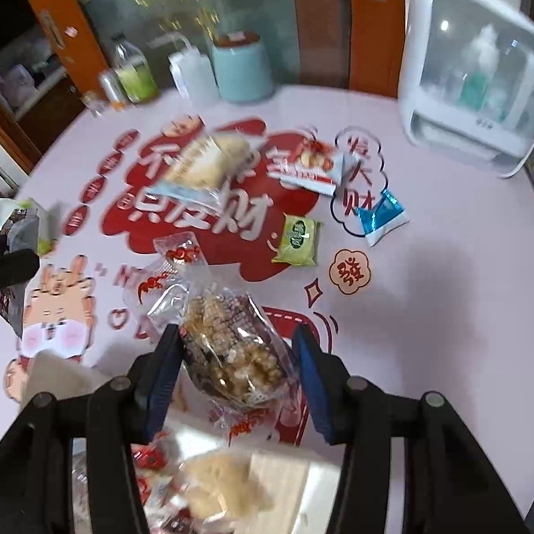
**If a bug swapped left and right in a detector, which object would it wrongly call the left one, the small green packet located at x=297, y=239 or the green-labelled bottle located at x=132, y=72?**
The small green packet.

**Looking through the camera, which side of the green-labelled bottle located at x=132, y=72 does the small green packet located at x=297, y=239 not sit on, right or left?**
Left.

**Scanning the photo from left to right, which object comes up first: the pale blue canister or the blue foil sweet?**
The pale blue canister.

**Which half, top or bottom, does the blue foil sweet occupy after the frame is given a three-quarter turn clockwise?**
Top.

**Reading the image line by line, starting at the top like a page of text, which of the pale blue canister or the small green packet located at x=297, y=239 comes later?**
The small green packet.

